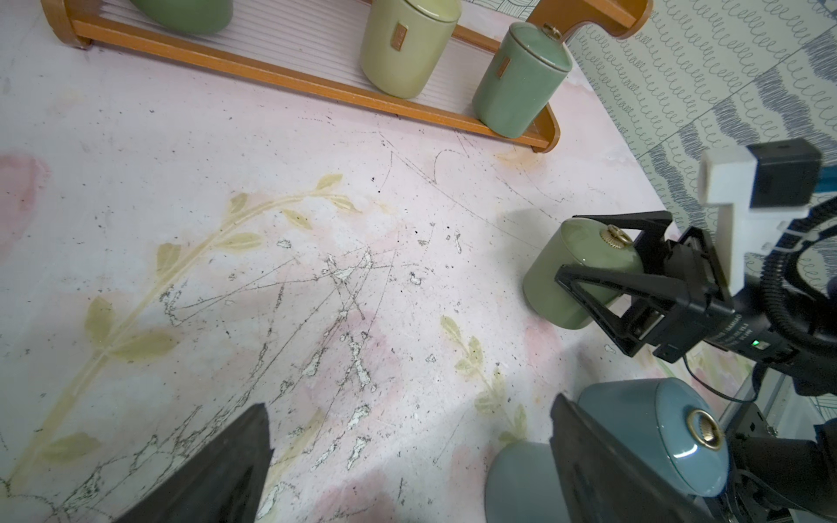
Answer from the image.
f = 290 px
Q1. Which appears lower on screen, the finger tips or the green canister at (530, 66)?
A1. the finger tips

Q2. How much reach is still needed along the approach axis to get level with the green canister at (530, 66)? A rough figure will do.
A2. 0.29 metres

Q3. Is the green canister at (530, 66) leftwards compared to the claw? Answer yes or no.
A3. no

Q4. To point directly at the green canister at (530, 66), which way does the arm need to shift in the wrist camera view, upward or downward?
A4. up

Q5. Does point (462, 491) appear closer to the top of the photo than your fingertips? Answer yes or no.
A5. no

